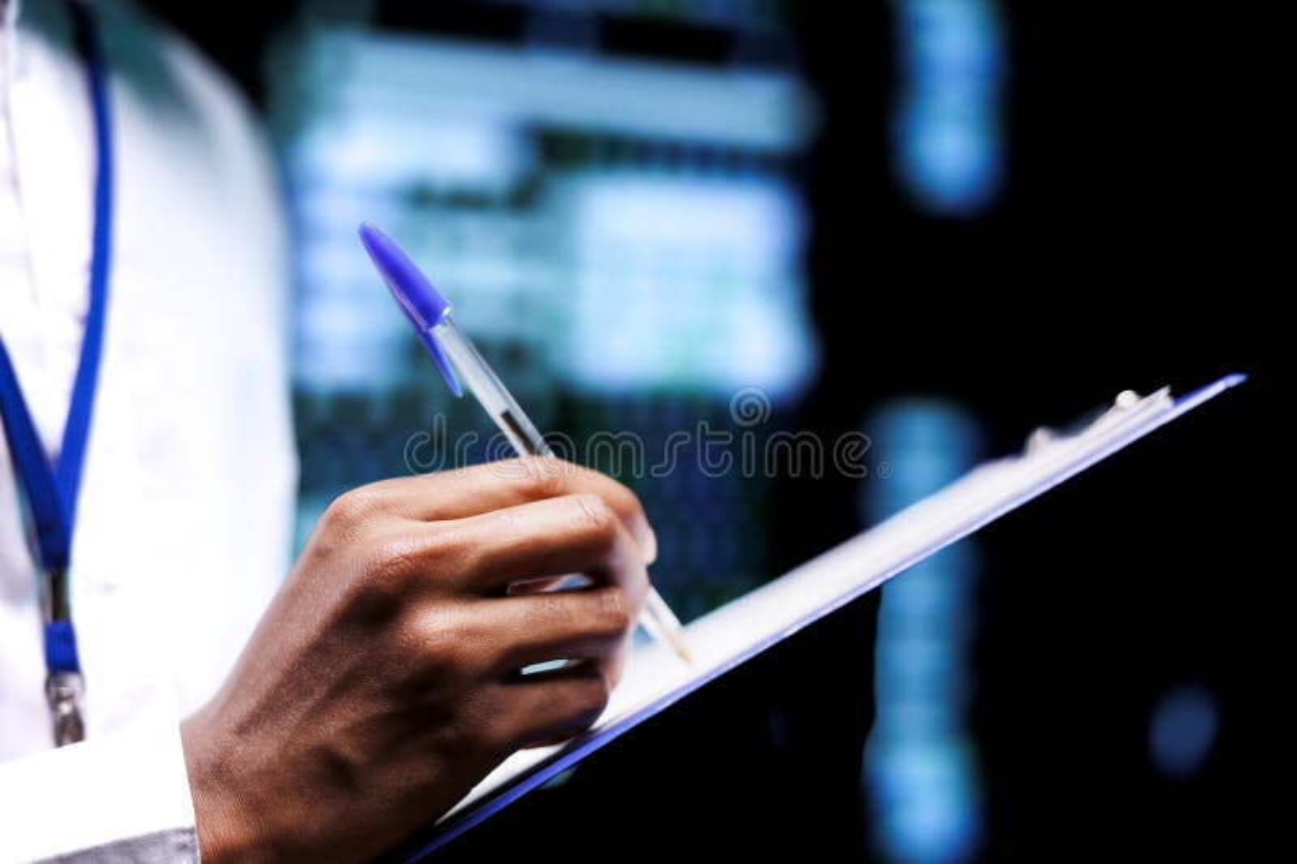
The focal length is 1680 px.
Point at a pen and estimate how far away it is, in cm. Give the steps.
Position in the image: (483, 384)
Endpoints: (360, 226), (691, 660)
Apparent size = √((691 - 360)² + (660 - 226)²) = 546 px
Real size ≈ 15.4 cm
Depth = focal length · real size / apparent size = 1680 · 15.4 / 546 = 47.4 cm
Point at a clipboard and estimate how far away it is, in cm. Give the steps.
Position in the image: (819, 595)
Endpoints: (391, 855), (1241, 375)
Apparent size = √((1241 - 391)² + (855 - 375)²) = 976 px
Real size ≈ 26.4 cm
Depth = focal length · real size / apparent size = 1680 · 26.4 / 976 = 45.4 cm
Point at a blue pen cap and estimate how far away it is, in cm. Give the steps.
Position in the image: (410, 295)
Endpoints: (368, 222), (462, 394)
Apparent size = √((462 - 368)² + (394 - 222)²) = 196 px
Real size ≈ 5.5 cm
Depth = focal length · real size / apparent size = 1680 · 5.5 / 196 = 47.1 cm
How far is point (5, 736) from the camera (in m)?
0.528
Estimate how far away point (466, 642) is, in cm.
43.5
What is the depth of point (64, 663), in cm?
52.5
